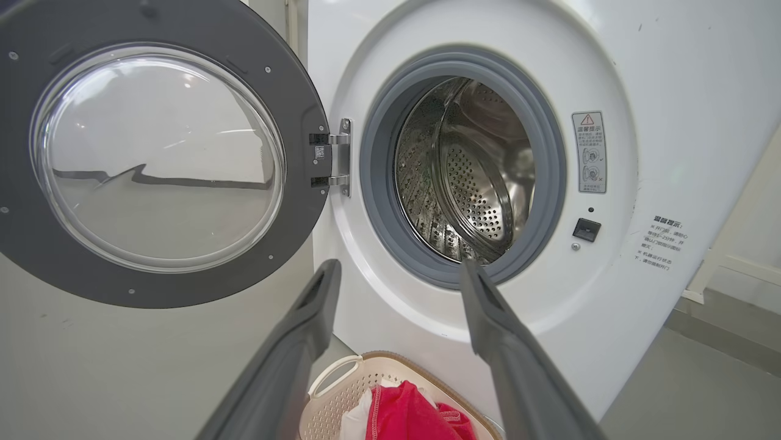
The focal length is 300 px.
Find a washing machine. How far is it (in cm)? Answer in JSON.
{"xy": [554, 99], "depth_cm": 31.0}
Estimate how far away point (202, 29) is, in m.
0.362
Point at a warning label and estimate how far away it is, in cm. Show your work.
Pixel: (587, 121)
Opposite edges: (586, 112), (595, 192)
Size in the image = sqrt((595 - 586)**2 + (192 - 112)**2) = 81 px
Physical size ~ 8.2 cm
Depth = focal length * physical size / size in the image = 300 * 8.2 / 81 = 30.4 cm
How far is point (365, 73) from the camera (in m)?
0.474
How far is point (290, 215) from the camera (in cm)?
51.8
